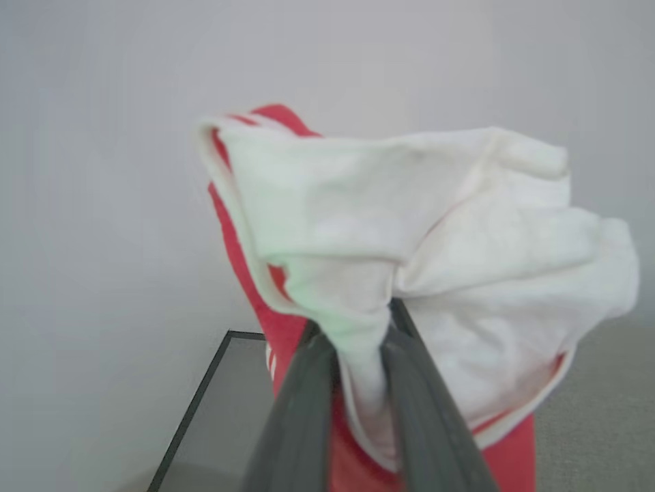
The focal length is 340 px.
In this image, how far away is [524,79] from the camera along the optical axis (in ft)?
0.965

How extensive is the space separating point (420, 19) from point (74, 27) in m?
0.386

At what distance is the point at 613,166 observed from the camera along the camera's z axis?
31.6 centimetres

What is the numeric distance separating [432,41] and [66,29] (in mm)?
410

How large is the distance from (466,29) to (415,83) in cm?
6.5

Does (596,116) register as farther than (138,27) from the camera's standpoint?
No

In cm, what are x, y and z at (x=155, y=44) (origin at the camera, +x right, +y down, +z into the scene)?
(-18.9, -22.2, 37.3)

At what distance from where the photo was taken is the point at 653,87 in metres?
0.261

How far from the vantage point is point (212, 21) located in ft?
1.119

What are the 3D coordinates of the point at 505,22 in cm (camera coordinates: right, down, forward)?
(15.6, -19.7, 27.0)

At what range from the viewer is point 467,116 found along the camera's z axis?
13.09 inches

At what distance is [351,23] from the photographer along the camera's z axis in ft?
1.011

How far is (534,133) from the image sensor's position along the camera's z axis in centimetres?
32.2

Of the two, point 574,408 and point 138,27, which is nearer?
point 574,408

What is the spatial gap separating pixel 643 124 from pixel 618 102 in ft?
0.117

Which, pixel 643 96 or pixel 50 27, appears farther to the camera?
pixel 50 27

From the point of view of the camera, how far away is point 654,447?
25.4 cm

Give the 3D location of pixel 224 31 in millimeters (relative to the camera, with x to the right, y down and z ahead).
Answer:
(-106, -221, 345)

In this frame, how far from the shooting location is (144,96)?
1.385 ft

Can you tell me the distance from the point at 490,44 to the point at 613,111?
13.7cm

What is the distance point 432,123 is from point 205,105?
0.268 meters
